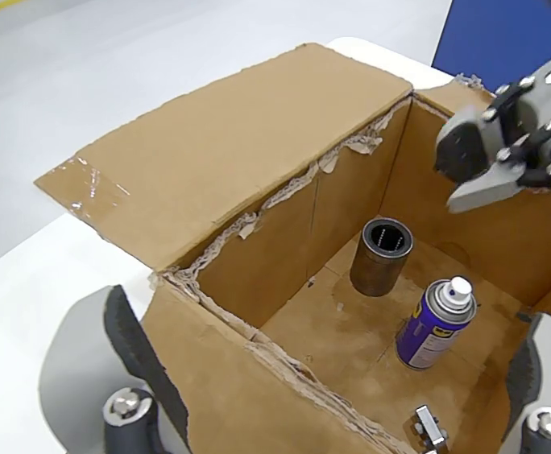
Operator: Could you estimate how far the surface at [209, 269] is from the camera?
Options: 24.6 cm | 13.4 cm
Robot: 24.6 cm
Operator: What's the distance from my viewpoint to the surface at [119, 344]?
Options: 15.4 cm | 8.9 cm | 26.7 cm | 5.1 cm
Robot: 8.9 cm
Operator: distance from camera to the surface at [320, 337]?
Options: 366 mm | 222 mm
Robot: 366 mm
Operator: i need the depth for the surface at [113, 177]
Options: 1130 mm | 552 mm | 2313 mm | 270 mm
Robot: 270 mm
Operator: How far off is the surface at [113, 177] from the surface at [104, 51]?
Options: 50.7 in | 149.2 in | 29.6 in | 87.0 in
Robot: 87.0 in
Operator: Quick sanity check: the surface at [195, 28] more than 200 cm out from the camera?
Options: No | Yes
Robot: Yes
